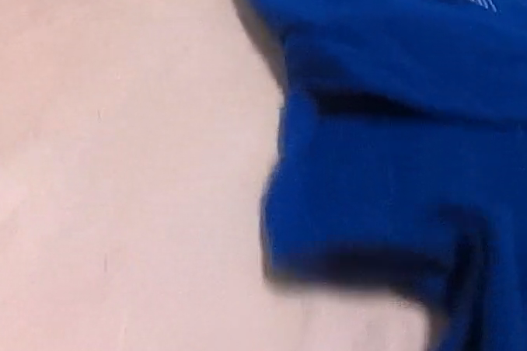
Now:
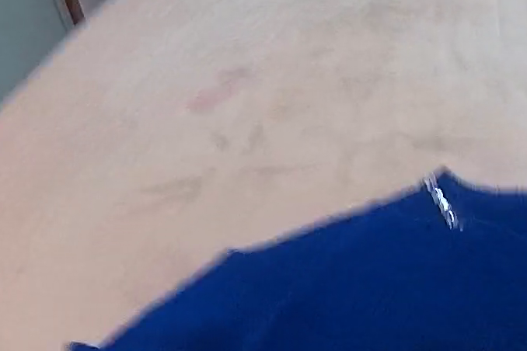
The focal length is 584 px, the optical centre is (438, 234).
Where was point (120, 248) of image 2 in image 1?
out of view
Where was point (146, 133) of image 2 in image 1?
out of view
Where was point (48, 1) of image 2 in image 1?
out of view
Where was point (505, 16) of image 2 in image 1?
out of view
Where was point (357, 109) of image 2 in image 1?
out of view
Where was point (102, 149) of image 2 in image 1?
out of view
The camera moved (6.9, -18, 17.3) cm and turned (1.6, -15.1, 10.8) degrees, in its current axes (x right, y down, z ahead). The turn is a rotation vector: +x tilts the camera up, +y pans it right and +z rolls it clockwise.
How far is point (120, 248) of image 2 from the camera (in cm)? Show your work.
Match in image 1: out of view, so can't triangulate
Depth ≈ 23.0 cm
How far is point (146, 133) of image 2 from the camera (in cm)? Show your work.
Match in image 1: out of view, so can't triangulate
Depth ≈ 29.5 cm
